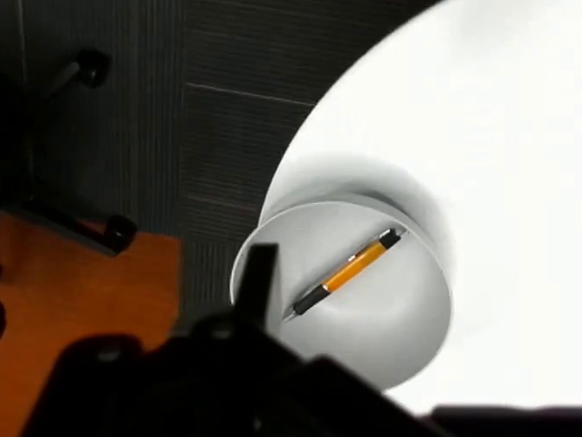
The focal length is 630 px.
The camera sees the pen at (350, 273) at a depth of 52.0 centimetres.
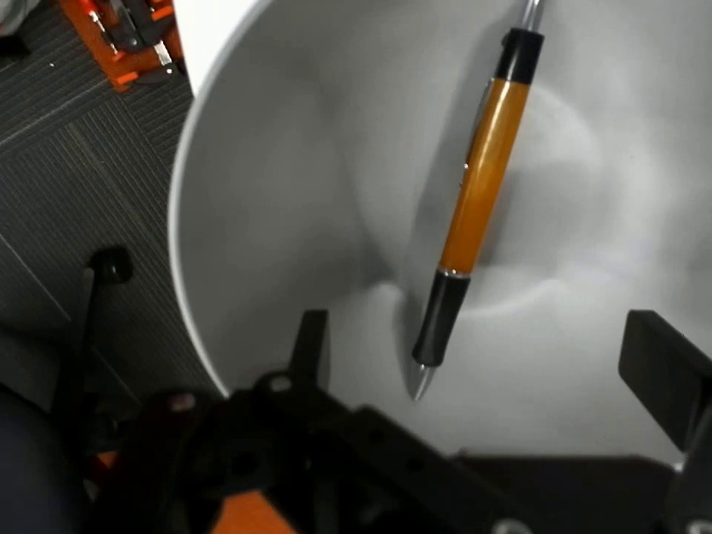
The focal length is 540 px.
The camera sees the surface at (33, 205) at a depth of 100.1 centimetres.
